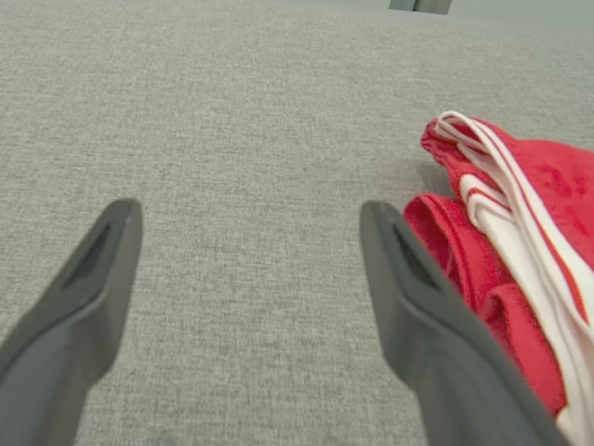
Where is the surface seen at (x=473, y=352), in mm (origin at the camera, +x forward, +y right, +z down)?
(76, 23, 17)

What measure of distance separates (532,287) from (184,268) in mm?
112

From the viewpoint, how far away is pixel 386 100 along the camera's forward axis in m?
0.284

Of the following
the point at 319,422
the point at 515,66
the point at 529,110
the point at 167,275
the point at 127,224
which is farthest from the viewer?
the point at 515,66

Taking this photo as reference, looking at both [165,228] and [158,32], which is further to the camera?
[158,32]

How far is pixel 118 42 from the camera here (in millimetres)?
296

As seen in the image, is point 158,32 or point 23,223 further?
point 158,32

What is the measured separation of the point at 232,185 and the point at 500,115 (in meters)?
0.151

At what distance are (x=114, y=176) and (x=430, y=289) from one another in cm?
16.4

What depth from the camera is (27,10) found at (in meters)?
0.316

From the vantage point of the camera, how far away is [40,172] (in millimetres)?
212

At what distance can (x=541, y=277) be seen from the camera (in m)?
0.175

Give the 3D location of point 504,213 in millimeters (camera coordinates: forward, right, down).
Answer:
(189, 70, -4)

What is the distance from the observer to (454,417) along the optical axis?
7.3cm

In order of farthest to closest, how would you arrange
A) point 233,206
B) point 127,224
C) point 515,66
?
point 515,66 → point 233,206 → point 127,224

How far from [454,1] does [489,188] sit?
57.3 cm

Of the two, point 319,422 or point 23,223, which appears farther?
point 23,223

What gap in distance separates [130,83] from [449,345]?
23.3 cm

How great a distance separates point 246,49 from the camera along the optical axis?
307 mm

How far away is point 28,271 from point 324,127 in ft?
0.481

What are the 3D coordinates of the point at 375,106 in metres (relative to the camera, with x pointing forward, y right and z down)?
(0.277, 0.040, -0.060)

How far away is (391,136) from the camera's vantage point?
0.854 feet

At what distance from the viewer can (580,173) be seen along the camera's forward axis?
0.208 m
